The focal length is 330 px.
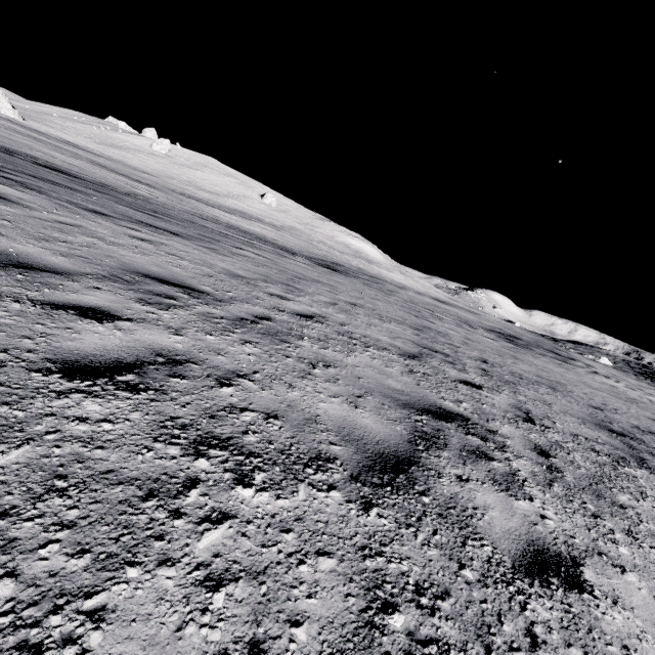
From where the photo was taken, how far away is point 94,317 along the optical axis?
9.66 ft

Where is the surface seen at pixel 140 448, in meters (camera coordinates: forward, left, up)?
(1.76, 1.00, -0.65)

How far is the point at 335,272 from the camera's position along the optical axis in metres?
20.2

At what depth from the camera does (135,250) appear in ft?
19.5

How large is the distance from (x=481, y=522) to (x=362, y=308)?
26.2 feet

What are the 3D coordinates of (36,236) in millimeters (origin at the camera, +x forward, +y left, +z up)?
(4484, 3987, 1240)

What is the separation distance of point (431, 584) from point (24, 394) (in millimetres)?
2389

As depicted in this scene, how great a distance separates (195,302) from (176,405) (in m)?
2.52

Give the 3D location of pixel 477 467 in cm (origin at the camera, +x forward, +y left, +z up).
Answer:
(305, -139, -130)

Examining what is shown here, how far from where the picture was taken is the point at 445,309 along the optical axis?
29.8 metres

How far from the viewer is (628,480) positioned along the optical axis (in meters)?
4.34

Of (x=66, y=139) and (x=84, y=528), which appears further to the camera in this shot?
(x=66, y=139)

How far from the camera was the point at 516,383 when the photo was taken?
26.2 feet

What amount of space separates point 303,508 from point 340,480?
1.30 ft

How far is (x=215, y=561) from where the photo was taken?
1.36m

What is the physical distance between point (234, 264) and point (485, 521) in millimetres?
7875

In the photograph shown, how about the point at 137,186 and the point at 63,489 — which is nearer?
the point at 63,489

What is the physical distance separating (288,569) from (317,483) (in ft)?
1.98

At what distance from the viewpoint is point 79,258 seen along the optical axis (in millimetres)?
4324

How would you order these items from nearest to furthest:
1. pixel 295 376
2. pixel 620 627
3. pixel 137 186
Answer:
1. pixel 620 627
2. pixel 295 376
3. pixel 137 186

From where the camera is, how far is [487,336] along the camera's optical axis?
61.8ft

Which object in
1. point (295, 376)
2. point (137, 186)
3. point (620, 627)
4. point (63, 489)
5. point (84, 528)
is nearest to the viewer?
point (84, 528)
